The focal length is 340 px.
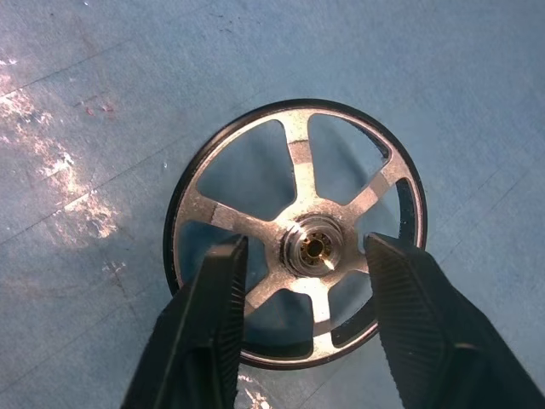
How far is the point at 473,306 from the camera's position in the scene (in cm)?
6.8

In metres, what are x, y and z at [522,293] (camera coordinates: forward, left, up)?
(0.181, -0.138, -0.048)

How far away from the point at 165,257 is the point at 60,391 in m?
0.056

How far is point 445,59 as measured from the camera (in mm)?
178

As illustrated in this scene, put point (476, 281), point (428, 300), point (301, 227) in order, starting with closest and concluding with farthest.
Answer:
point (428, 300)
point (301, 227)
point (476, 281)

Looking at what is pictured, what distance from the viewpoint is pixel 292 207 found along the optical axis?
0.339 ft

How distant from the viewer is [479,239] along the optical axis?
6.85 inches

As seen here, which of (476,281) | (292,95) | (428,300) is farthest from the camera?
(476,281)

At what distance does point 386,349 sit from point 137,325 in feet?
0.275

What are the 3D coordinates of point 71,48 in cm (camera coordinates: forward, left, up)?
(11.5, 6.9, 5.5)

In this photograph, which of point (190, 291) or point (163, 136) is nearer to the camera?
point (190, 291)

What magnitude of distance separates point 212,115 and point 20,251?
8.0 centimetres

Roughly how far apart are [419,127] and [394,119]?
1.6 cm

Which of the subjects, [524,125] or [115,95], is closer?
[115,95]

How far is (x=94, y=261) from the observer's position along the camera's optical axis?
0.386ft

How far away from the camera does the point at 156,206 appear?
0.118 meters

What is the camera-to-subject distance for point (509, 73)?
0.644 feet

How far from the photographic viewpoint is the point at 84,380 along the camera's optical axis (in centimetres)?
11.2

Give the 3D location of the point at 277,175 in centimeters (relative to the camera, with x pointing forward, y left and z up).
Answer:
(13.1, -0.3, 1.2)

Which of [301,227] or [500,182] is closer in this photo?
[301,227]

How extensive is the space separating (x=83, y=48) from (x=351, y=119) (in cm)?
9.5

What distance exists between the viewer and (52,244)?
114 millimetres

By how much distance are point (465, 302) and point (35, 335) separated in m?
0.125
